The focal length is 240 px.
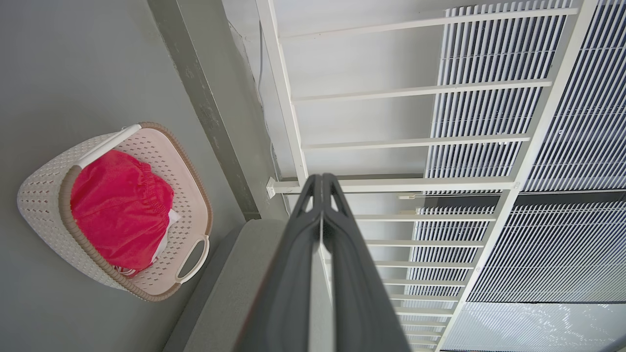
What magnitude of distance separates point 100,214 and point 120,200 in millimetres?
36

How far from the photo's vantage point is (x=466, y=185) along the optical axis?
0.92 m

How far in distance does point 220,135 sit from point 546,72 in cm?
99.3

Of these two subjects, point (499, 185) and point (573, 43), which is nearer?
point (573, 43)

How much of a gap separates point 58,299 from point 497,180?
49.23 inches

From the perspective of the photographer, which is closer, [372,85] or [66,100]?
[66,100]

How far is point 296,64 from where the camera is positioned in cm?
95.0

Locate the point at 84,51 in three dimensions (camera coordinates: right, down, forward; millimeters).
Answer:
(-419, -215, 416)

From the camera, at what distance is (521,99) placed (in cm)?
71.5

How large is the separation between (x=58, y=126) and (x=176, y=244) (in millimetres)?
299

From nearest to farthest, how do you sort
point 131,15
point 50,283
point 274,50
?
point 50,283 → point 131,15 → point 274,50

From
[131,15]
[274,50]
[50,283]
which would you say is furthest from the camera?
[274,50]

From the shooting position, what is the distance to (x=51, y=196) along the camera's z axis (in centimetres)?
27.5

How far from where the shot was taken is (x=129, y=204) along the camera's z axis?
1.367ft

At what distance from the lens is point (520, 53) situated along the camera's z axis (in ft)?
2.12

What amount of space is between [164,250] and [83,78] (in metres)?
0.36

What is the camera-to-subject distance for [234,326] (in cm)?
51.0

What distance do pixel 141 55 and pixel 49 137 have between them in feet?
0.92

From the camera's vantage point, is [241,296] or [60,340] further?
[241,296]

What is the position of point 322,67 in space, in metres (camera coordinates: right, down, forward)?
(0.037, -0.398, 0.940)

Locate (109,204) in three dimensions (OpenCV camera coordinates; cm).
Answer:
(-34.3, 6.2, 39.2)

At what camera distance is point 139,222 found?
42.6 centimetres

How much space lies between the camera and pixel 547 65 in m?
0.65
